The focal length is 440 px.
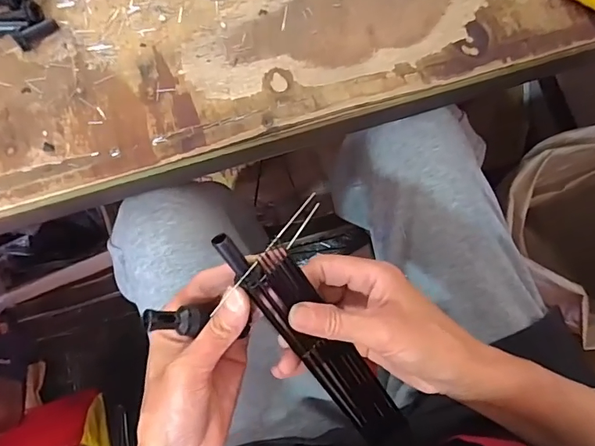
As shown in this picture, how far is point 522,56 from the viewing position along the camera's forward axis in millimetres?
362

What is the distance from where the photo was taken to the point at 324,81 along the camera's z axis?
14.85 inches

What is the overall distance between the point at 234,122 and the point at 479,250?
0.25m

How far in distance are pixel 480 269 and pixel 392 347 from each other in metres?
0.18

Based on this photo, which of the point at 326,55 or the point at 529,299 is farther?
the point at 529,299

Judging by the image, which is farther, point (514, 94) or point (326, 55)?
point (514, 94)

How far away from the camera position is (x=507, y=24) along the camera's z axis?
0.37 m

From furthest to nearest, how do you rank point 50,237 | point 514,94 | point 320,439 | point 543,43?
point 514,94 → point 50,237 → point 320,439 → point 543,43

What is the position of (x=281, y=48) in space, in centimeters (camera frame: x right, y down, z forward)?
(-1.2, -15.0, 38.4)

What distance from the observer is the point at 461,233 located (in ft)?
1.32

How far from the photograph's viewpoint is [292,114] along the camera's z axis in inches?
14.59

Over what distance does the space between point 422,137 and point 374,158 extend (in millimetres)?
53

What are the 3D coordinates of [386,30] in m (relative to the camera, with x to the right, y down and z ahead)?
(0.077, -0.166, 0.377)

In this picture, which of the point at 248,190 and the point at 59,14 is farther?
the point at 248,190

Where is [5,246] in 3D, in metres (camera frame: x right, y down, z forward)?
(-0.576, 0.047, 0.908)

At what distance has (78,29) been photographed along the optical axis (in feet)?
1.30

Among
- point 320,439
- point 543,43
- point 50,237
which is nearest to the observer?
point 543,43

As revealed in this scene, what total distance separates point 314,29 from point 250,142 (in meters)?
0.12

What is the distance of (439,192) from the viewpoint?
398 millimetres

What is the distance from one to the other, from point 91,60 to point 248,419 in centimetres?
34.5

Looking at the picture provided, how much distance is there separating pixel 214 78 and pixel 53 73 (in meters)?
0.14

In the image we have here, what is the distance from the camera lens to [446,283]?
0.41 m

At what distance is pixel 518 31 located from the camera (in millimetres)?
366
